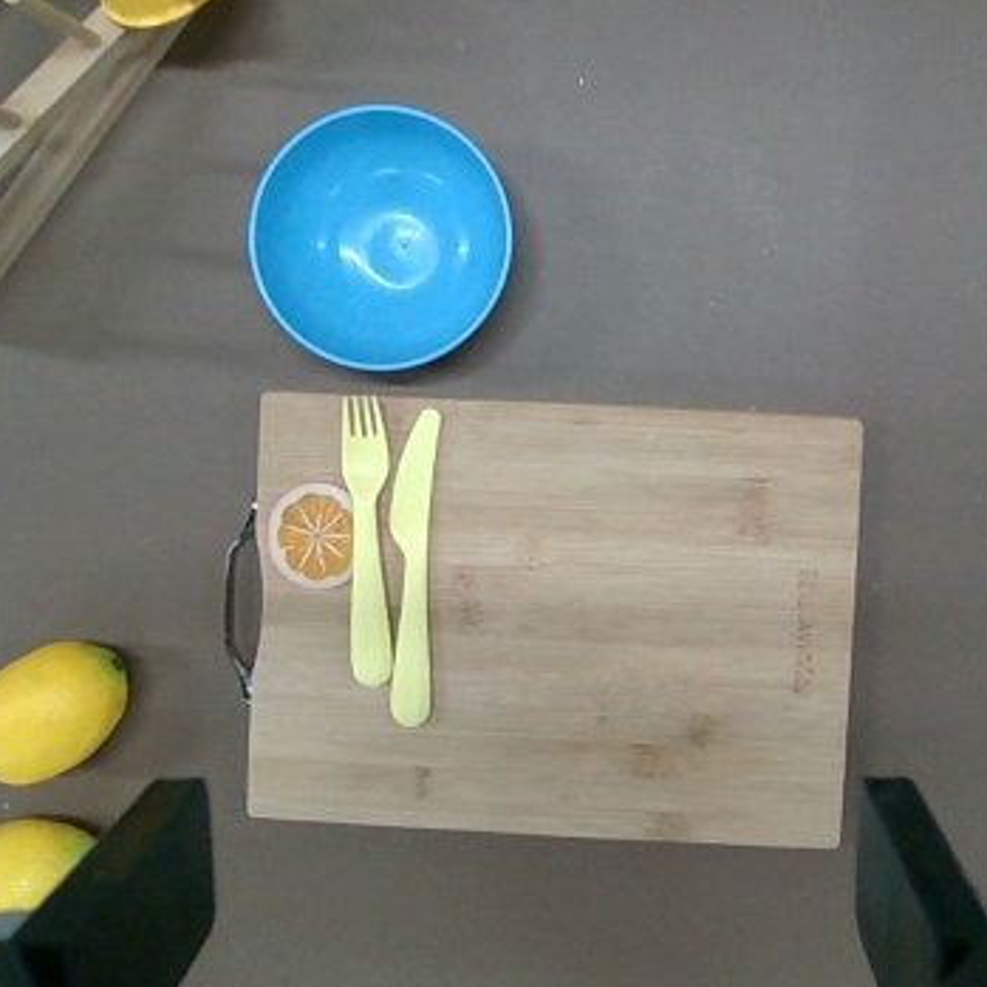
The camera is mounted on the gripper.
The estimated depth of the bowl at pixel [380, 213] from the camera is 587 mm.
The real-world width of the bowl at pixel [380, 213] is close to 133 mm.
